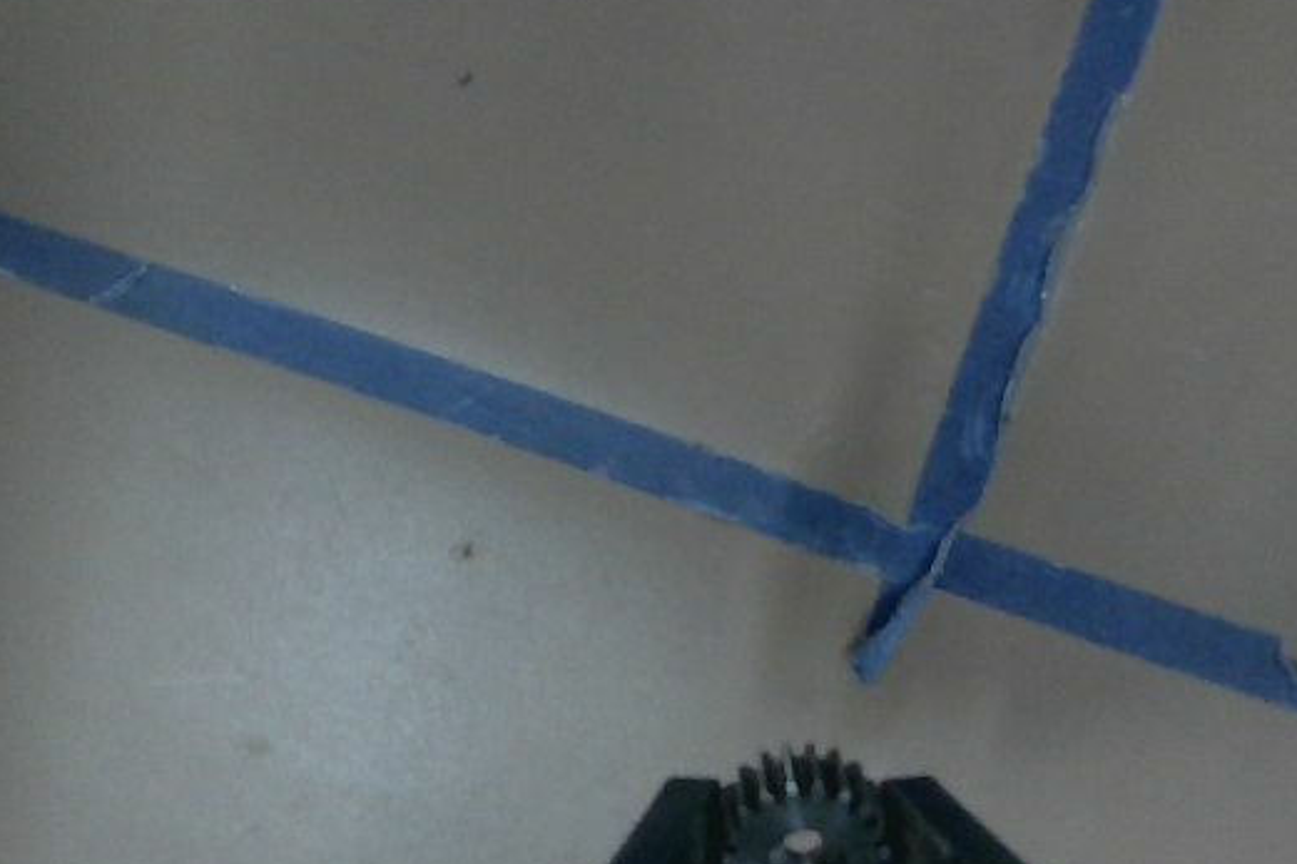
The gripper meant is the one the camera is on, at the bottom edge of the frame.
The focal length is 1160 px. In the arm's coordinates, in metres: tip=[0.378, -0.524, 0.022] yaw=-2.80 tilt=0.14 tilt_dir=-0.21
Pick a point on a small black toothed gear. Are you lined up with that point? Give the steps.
Small black toothed gear: at (792, 850)
Spot straight below the gripper: (804, 779)
Offset right in the picture ~ -0.001 m
Offset up in the picture ~ 0.004 m
Picture right, in the arm's axes = (cos(yaw), sin(yaw)) = (cos(-2.80), sin(-2.80)) = (-0.942, -0.335)
Picture up, in the arm's axes = (-sin(yaw), cos(yaw)) = (0.335, -0.942)
Move = offset right * picture right + offset up * picture up = -0.001 * (-0.942, -0.335) + 0.004 * (0.335, -0.942) = (0.002, -0.003) m
Goal = tip + move = (0.378, -0.524) + (0.002, -0.003) = (0.380, -0.527) m
Distance to move = sqrt(0.002**2 + (-0.003)**2) = 0.004 m
Lined up (within 0.02 m)? 0.004 < 0.02, so yes
